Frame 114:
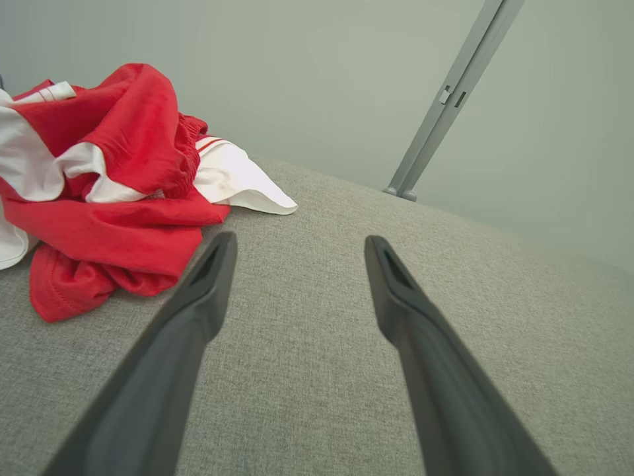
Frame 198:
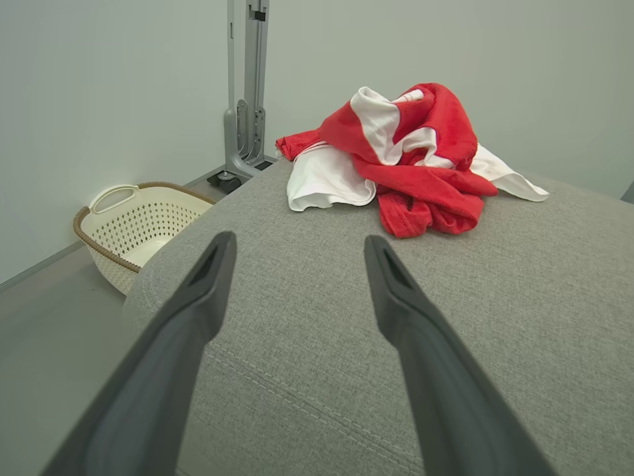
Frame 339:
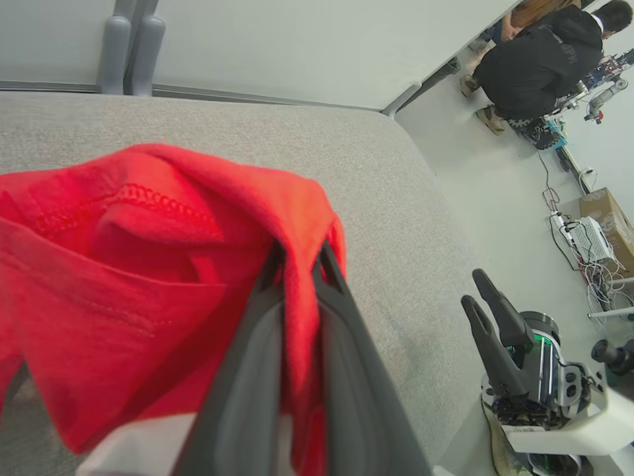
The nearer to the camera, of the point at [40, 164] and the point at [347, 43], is the point at [40, 164].
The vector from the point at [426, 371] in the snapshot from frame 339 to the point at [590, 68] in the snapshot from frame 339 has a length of two hundred thirty-three centimetres.
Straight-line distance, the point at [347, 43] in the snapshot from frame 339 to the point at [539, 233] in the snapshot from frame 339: one hundred ninety centimetres.
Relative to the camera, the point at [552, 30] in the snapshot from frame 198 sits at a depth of sixty-two centimetres.
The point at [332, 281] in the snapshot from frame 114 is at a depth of twenty-seven centimetres.
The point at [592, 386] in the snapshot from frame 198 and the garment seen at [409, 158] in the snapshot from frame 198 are twenty-two centimetres apart.
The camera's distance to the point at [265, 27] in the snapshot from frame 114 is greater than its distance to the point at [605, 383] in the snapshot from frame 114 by twenty-nine centimetres.
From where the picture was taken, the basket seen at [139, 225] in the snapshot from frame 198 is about sixty-nine centimetres away.
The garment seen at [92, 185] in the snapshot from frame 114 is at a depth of nineteen centimetres.
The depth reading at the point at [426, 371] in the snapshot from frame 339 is forty-one centimetres.
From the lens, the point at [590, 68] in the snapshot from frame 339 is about one hundred eighty-six centimetres away.
